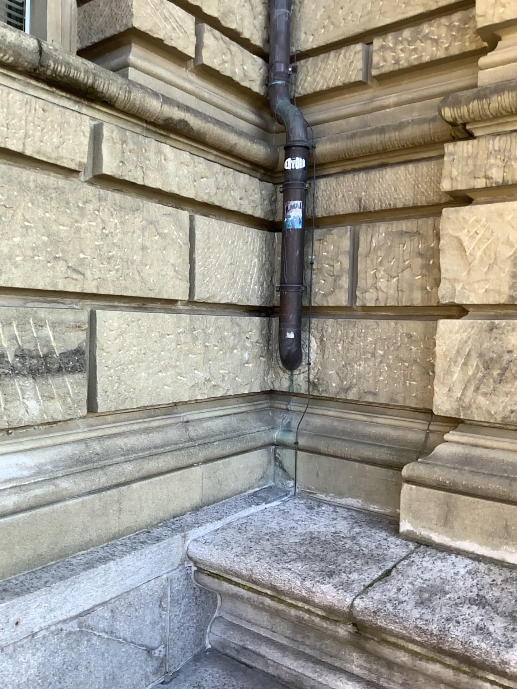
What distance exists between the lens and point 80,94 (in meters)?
2.35

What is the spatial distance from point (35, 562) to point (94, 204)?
1415 mm

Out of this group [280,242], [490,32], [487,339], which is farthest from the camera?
[280,242]

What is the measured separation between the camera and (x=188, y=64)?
294 centimetres

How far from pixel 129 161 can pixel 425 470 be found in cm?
192

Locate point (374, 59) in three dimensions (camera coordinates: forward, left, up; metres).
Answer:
(3.12, -0.64, 1.52)

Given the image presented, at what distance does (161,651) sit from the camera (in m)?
2.45

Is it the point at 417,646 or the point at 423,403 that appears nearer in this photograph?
the point at 417,646

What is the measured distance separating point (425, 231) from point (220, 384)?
52.4 inches

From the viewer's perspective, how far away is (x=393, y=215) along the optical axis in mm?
2973

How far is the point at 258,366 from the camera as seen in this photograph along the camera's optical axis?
3.39 meters

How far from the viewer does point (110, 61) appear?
2.69 metres

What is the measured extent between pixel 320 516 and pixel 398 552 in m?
0.48

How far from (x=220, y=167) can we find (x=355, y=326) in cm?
113

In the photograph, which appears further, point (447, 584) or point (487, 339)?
point (487, 339)

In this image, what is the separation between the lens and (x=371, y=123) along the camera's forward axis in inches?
122

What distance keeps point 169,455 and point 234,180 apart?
5.02 feet

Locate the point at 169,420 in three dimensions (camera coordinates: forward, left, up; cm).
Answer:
(285, 44, -41)

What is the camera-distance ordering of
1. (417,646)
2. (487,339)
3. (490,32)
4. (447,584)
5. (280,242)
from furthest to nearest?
(280,242), (490,32), (487,339), (447,584), (417,646)

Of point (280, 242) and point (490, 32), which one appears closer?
point (490, 32)

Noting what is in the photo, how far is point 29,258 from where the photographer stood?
2.13m

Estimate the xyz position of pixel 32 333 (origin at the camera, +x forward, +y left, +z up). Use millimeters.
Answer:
(2158, 853, 12)

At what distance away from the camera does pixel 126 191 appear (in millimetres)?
2551
